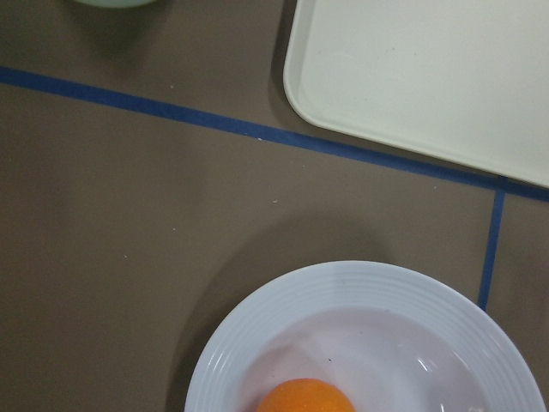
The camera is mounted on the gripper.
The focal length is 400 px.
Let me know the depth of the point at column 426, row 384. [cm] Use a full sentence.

From the lens, the point at column 426, row 384 is about 31.4cm away.

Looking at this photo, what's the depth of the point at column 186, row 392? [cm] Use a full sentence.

The point at column 186, row 392 appears at a camera distance of 27.8cm.

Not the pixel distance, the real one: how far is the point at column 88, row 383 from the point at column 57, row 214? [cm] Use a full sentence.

The direct distance between the point at column 88, row 383 and the point at column 57, row 214 works out to 11.4cm.

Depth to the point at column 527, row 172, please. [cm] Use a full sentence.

The estimated depth of the point at column 527, row 172 from the camera is 33.1cm.

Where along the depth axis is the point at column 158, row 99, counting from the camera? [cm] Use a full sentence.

Along the camera's viewing axis, the point at column 158, row 99 is 26.8cm out.

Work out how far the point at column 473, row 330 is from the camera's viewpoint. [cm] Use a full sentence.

The distance between the lens and the point at column 473, row 330 is 29.3cm.

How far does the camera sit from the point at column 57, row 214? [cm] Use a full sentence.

The camera is separated from the point at column 57, row 214 by 25.6cm.

